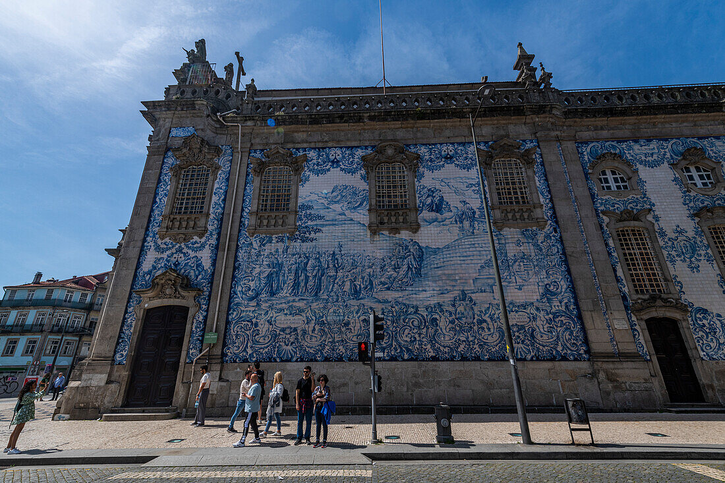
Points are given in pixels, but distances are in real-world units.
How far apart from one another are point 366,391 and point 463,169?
30.2 feet

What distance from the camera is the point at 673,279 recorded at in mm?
11898

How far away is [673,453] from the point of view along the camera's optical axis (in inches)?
242

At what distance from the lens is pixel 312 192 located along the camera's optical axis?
13797mm

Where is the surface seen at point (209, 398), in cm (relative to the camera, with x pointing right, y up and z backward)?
(-489, -502, -1088)

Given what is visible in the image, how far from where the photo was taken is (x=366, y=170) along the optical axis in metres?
14.0

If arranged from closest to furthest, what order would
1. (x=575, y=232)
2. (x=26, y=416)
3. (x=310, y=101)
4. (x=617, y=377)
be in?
(x=26, y=416), (x=617, y=377), (x=575, y=232), (x=310, y=101)

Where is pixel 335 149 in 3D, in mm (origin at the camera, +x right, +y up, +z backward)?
(-1140, 3914, -14570)

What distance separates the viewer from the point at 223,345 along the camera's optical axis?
11.6 meters

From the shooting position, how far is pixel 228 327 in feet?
38.8

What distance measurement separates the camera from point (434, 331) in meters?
11.5

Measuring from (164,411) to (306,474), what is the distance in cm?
782

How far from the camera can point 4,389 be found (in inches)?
1073

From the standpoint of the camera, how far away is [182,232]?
13.1 m

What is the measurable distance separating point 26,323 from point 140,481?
45.6 metres

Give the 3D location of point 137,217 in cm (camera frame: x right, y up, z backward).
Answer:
(-882, 93, -1337)

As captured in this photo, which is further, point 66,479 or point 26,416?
point 26,416

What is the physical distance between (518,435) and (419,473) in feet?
11.5

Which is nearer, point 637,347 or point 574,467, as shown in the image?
point 574,467

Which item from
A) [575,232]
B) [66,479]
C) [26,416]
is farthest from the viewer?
[575,232]

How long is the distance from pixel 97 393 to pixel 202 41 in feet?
54.4

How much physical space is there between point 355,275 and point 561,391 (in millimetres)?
7490
